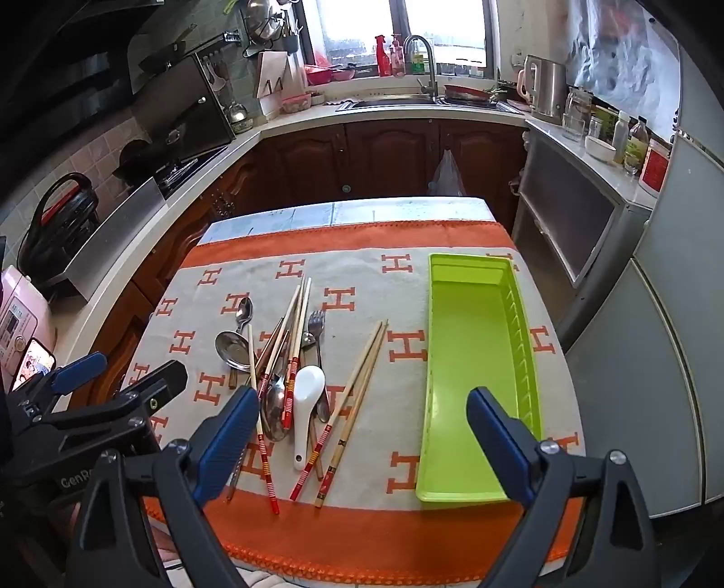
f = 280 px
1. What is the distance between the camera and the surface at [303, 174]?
approx. 1.060 meters
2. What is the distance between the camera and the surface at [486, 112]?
approx. 0.768 meters
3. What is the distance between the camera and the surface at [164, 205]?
approx. 0.549 meters
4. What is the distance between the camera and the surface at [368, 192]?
approx. 1.110 meters
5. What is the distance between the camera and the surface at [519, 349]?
approx. 0.281 meters
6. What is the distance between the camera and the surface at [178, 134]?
approx. 0.595 meters
